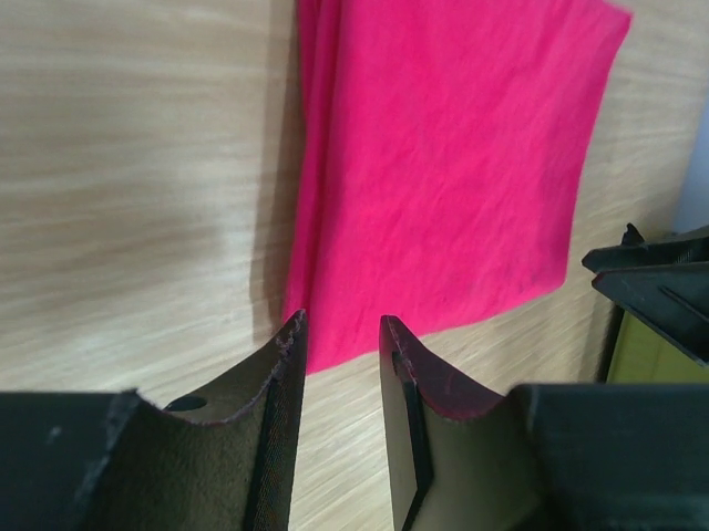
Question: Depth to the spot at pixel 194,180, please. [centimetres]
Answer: roughly 15.9 cm

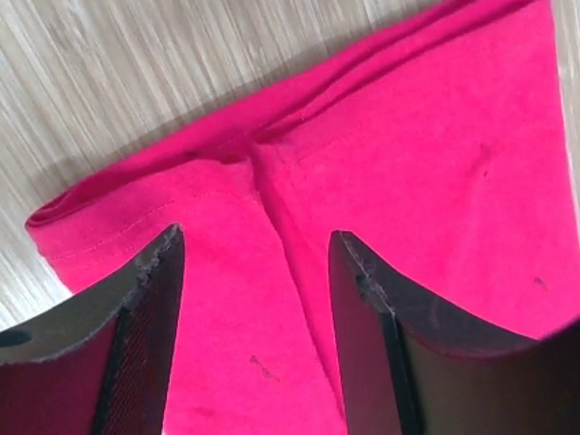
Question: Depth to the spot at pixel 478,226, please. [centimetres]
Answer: roughly 25.9 cm

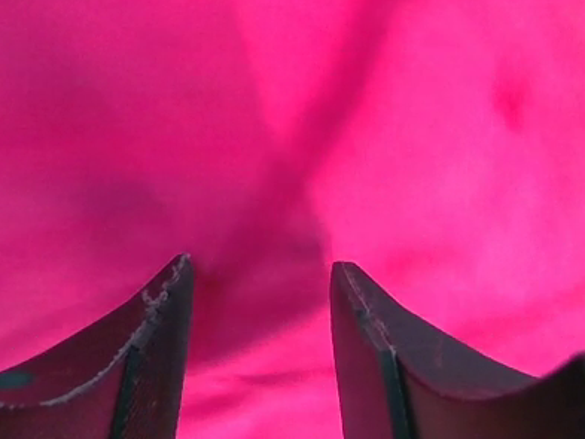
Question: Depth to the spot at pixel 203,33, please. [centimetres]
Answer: roughly 14.0 cm

